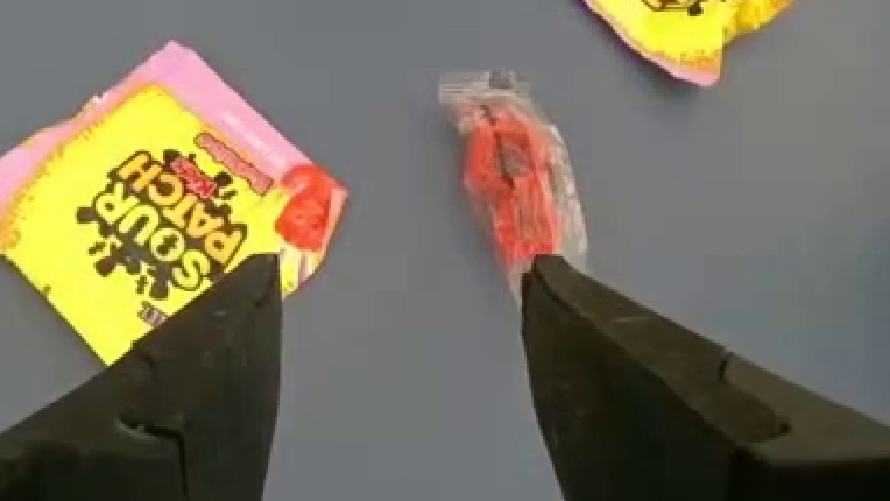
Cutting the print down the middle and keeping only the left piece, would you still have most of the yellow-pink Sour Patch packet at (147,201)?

yes

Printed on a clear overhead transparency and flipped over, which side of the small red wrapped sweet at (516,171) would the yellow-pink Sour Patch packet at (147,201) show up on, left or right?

right

